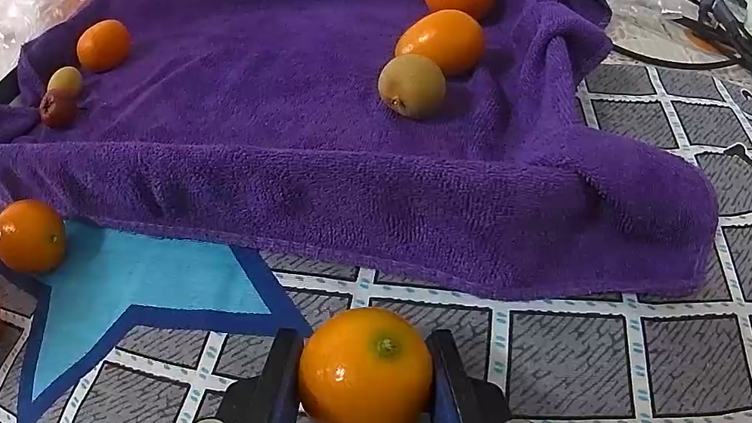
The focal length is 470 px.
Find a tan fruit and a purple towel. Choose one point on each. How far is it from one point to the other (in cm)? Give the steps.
Tan fruit: pixel (411, 84), depth ~ 17.6 cm
Purple towel: pixel (242, 125), depth ~ 20.1 cm
Gap across the image ~ 7.3 cm
Depth gap = 20.1 - 17.6 = 2.5 cm
Total distance = sqrt(gap across the image**2 + depth gap**2) = sqrt(7.3**2 + 2.5**2) = 7.7 cm
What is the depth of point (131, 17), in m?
0.302
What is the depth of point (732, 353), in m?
0.106
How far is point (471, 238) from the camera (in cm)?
12.9
